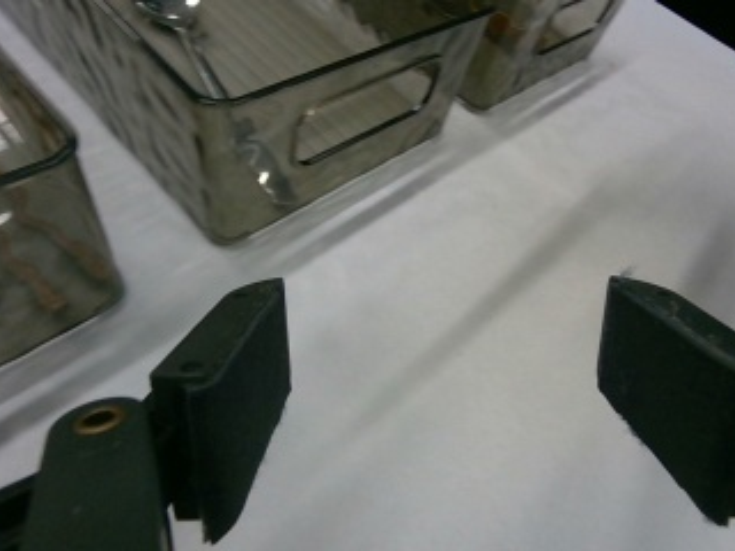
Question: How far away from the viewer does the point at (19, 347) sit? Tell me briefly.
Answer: 17 cm, roughly.

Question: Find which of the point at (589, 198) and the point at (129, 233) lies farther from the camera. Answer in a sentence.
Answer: The point at (589, 198), it's more distant.

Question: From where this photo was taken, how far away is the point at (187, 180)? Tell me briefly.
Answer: Depth: 20 cm.

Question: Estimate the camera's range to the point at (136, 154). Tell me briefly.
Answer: Maybe 23 cm.

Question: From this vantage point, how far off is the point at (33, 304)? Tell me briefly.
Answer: 16 cm from the camera.

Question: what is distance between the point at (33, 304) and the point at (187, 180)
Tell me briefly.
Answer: Best guess: 7 cm.

